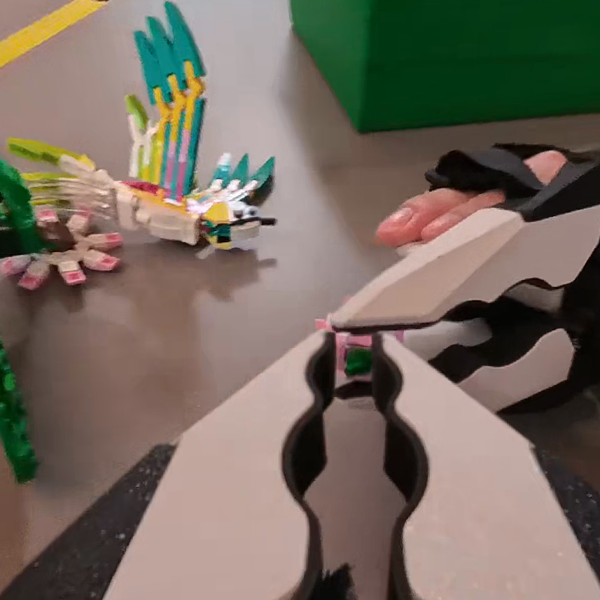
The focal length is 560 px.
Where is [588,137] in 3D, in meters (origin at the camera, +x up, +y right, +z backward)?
(0.126, 0.238, -0.465)

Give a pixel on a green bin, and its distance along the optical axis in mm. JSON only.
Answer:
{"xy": [497, 43], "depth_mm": 415}

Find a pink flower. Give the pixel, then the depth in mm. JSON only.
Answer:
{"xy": [68, 263], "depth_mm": 318}

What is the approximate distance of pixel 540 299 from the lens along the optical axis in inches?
8.46

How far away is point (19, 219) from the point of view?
0.983ft

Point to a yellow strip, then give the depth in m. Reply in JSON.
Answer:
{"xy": [2, 58], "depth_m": 0.489}

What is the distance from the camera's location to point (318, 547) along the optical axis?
73 millimetres

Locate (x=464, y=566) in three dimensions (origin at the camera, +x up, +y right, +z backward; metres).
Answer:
(-0.035, 0.022, -0.067)

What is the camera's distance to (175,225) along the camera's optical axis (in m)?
0.328

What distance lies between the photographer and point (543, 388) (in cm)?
20.0

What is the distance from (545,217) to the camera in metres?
0.171

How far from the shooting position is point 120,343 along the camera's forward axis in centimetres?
29.3

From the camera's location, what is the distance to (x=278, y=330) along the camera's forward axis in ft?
0.998
